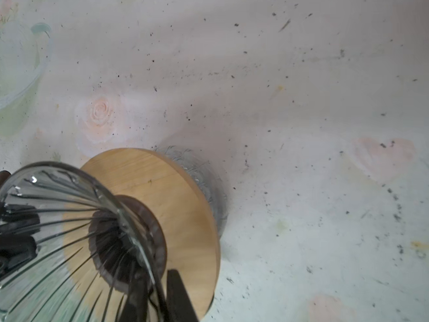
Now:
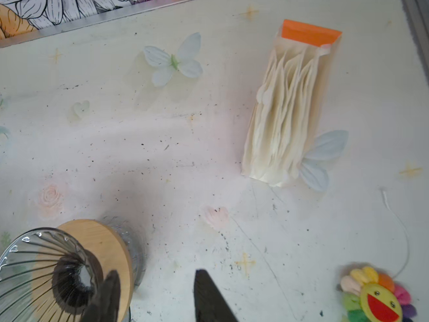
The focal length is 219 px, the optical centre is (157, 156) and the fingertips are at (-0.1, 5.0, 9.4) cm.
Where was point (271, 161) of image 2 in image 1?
out of view
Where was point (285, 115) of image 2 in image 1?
out of view
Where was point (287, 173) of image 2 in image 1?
out of view
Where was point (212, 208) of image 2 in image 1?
[375, 140]
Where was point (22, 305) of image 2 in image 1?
[59, 277]
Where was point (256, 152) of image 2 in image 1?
out of view
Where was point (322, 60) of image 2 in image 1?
out of view
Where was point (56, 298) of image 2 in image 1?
[99, 270]
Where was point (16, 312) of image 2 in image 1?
[51, 284]
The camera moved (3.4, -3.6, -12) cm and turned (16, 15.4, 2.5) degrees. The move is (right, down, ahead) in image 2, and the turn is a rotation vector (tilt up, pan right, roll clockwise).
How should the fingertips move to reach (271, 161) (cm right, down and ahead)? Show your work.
Same point in image 1: out of view, so can't triangulate
Depth by eye ≈ 25.5 cm
Right of the camera ≈ 13.4 cm
Down from the camera ≈ 0.5 cm
From the fingertips = (right, down, depth) - fingertips = (13.4, 0.5, 25.5) - (-0.1, 5.0, 9.4) = (13.5, -4.5, 16.1) cm
Would the fingertips close on that exact spot? no
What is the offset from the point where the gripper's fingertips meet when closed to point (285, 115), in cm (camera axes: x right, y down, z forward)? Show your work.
Same point in image 1: out of view, so can't triangulate
Depth by eye ≈ 22.2 cm
Right of the camera ≈ 13.0 cm
Down from the camera ≈ -4.0 cm
From the fingertips = (right, down, depth) - fingertips = (13.0, -4.0, 22.2) - (-0.1, 5.0, 9.4) = (13.1, -9.0, 12.8) cm
Would the fingertips close on that exact spot? no
